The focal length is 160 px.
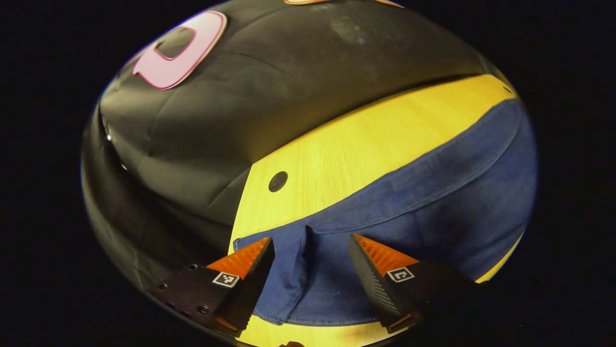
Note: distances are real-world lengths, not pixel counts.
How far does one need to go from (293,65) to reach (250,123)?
0.15 meters

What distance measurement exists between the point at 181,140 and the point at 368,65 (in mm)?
458

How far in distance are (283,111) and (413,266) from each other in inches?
12.11

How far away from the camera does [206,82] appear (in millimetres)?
190

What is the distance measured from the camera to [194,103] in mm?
220

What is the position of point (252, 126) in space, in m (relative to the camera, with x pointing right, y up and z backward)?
(-0.114, 0.116, -0.286)

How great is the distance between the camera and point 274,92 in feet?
0.76

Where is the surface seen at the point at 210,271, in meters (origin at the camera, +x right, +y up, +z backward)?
(-0.061, -0.067, -0.064)

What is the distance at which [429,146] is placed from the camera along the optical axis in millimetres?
145

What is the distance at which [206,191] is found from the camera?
1.492 ft

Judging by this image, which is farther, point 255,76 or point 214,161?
point 214,161

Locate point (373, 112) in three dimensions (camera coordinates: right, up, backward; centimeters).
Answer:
(11.8, 13.1, -23.7)

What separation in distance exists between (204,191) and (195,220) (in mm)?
259

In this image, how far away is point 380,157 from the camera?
0.19 metres

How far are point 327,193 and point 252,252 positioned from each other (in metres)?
0.14

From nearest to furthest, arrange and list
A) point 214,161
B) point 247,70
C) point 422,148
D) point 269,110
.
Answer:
point 422,148, point 247,70, point 269,110, point 214,161

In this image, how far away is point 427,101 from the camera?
17.2 cm

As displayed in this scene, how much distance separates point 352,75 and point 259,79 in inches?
6.43

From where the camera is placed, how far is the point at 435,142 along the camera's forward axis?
0.458 feet

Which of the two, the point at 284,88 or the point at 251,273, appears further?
the point at 284,88

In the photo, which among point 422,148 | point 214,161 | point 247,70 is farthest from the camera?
point 214,161

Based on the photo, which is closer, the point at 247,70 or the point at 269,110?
the point at 247,70

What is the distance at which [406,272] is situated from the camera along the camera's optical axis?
0.199 ft
